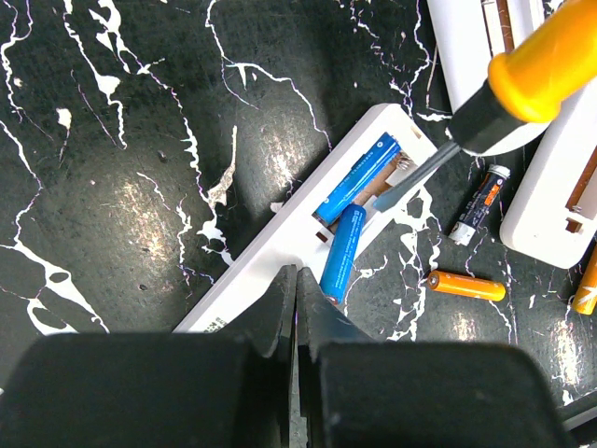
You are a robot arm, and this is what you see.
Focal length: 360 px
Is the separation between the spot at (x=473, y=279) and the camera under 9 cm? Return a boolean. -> False
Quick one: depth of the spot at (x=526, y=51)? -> About 7.2 cm.
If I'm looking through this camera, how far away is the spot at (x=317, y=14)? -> About 14.8 cm.
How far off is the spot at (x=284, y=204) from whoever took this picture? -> About 16.1 cm.
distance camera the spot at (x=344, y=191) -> About 14.9 cm.
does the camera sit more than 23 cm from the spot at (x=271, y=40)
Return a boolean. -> False
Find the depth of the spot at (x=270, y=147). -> About 15.8 cm.
